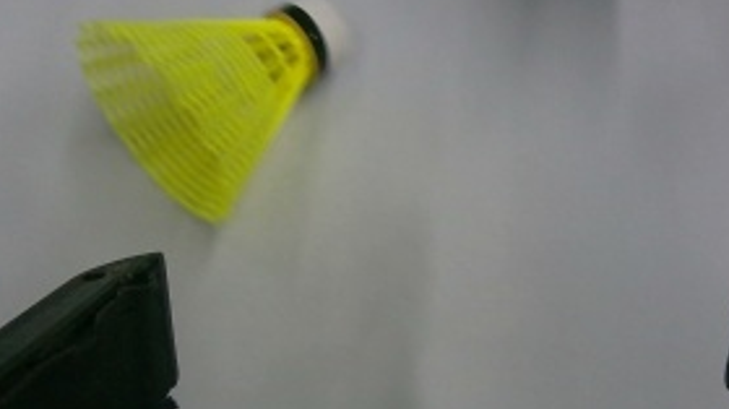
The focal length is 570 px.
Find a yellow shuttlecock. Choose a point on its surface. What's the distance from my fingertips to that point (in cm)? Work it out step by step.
Where the fingertips would meet: pixel (446, 293), depth ≈ 11.4 cm
Yellow shuttlecock: pixel (196, 82), depth ≈ 15.2 cm
Forward = object depth - fingertip depth = 15.2 - 11.4 = 3.8 cm
Right of the fingertips ≈ -6.4 cm
Down from the fingertips ≈ -5.4 cm
Distance = √(forward² + right² + down²) = √(3.8² + (-6.4)² + (-5.4)²) = 9.2 cm
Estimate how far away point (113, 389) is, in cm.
7.2
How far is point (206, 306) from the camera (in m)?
0.186
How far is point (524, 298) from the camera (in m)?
0.203
